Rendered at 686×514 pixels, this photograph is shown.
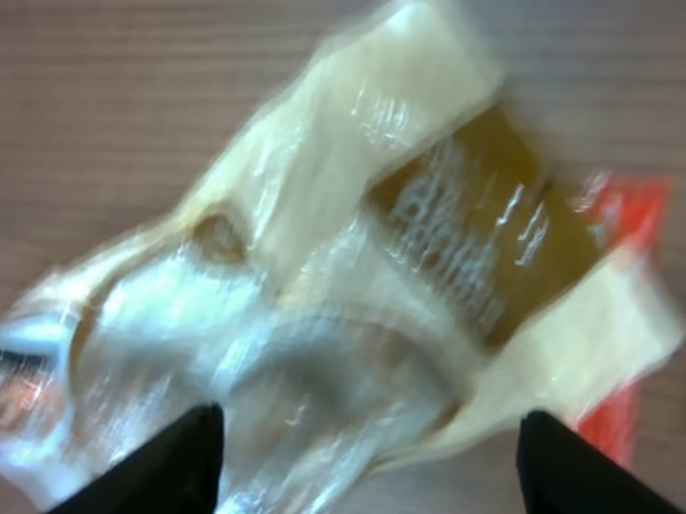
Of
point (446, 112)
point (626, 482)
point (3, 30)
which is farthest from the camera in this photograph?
point (3, 30)

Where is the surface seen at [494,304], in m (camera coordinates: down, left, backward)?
(0.016, -0.052, -0.170)

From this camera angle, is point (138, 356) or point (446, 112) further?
point (138, 356)

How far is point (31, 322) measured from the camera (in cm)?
19.3

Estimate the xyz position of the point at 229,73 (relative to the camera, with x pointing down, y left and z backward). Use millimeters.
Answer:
(-64, 39, -177)

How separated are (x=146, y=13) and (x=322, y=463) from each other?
0.572ft

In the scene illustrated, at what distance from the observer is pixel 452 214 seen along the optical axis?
166mm

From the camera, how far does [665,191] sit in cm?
16.9

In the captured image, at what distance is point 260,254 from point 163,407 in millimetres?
71

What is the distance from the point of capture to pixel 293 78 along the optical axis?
0.174 m

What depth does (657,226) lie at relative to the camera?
17.2cm

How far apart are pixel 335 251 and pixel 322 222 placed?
0.036 ft

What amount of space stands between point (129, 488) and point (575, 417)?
6.52 inches

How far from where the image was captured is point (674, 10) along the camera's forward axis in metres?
0.155

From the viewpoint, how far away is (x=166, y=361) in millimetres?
188

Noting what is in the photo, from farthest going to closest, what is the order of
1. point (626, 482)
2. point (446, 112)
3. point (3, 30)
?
1. point (3, 30)
2. point (446, 112)
3. point (626, 482)

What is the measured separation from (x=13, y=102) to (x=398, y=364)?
0.169m

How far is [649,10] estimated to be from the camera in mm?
156

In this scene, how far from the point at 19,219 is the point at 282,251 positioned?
0.349ft

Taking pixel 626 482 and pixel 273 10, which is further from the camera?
pixel 273 10

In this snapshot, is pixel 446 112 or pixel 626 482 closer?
pixel 626 482

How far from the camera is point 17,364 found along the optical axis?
19.6 cm

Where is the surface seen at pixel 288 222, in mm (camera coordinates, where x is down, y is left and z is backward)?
(-12, 18, -173)
